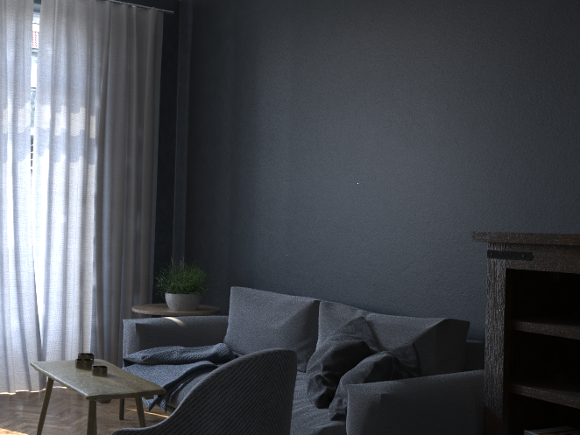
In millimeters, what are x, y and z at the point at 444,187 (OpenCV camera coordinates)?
(732, -142, 3746)

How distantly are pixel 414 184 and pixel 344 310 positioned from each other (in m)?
0.72

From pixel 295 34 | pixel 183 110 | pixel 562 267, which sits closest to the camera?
pixel 562 267

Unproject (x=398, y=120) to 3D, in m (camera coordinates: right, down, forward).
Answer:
(0.55, -0.50, 4.02)

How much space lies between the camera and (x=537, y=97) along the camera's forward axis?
3.33 m

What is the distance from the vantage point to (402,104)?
13.1ft

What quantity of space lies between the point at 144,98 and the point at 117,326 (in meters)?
1.70

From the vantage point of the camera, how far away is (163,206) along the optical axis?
602 centimetres

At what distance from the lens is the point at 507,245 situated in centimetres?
291

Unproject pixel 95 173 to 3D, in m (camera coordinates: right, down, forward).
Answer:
(-1.40, -0.32, 5.52)

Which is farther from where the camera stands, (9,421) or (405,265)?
(9,421)

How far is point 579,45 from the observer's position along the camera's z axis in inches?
125

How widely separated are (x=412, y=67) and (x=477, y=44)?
424 millimetres

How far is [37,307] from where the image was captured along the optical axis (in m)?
5.26

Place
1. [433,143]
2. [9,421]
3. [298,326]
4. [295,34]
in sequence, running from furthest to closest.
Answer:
[295,34] > [9,421] > [298,326] > [433,143]

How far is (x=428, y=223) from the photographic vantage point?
12.5 feet

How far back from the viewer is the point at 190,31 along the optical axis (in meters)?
5.95

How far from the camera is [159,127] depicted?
601cm

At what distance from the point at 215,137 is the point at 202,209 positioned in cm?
54

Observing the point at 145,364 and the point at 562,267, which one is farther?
the point at 145,364

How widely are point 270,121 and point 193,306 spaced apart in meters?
1.30

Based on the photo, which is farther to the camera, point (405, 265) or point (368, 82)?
point (368, 82)

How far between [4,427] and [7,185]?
1.66 m
